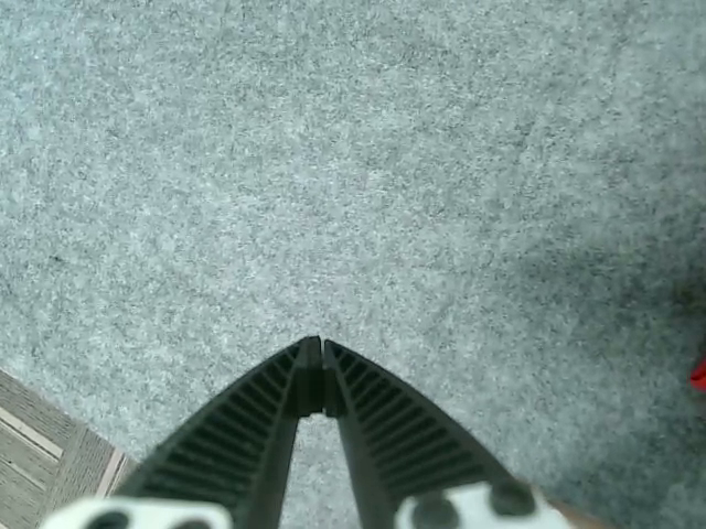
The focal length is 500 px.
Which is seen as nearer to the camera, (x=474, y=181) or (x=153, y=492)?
(x=153, y=492)

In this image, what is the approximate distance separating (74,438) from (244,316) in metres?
1.040

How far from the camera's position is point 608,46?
222 mm

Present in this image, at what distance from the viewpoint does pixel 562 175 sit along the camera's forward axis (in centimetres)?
22.5

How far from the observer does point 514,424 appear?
224mm

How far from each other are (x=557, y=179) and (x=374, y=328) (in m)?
0.109

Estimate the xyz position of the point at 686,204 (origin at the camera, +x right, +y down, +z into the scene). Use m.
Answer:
(0.143, -0.026, 0.212)

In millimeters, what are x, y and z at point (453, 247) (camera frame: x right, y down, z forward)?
(49, -9, 236)

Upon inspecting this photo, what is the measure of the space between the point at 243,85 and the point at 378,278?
0.419 ft

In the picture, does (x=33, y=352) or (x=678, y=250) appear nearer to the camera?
(x=678, y=250)

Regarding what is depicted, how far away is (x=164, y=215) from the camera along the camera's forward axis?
0.277m

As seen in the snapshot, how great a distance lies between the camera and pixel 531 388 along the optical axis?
0.223m

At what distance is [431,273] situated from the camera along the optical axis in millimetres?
238

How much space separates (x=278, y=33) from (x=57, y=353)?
0.719 feet

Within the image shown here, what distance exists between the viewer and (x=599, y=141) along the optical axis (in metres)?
0.222

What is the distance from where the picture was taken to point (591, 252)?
221 millimetres

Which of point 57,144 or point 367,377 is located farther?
point 57,144
